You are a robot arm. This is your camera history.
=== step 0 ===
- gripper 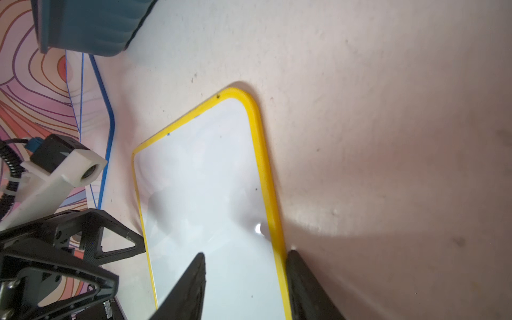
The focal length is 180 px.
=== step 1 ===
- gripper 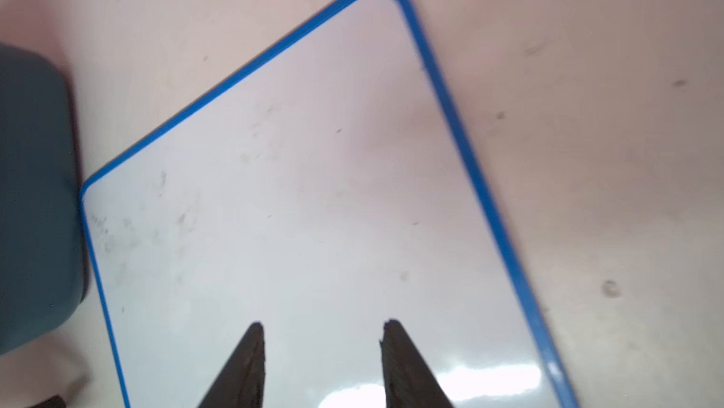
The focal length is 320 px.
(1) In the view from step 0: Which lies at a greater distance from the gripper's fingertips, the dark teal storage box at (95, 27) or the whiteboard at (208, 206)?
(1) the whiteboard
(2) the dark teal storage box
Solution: (2)
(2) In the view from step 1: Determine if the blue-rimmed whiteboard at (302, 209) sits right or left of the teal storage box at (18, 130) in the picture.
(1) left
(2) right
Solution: (2)
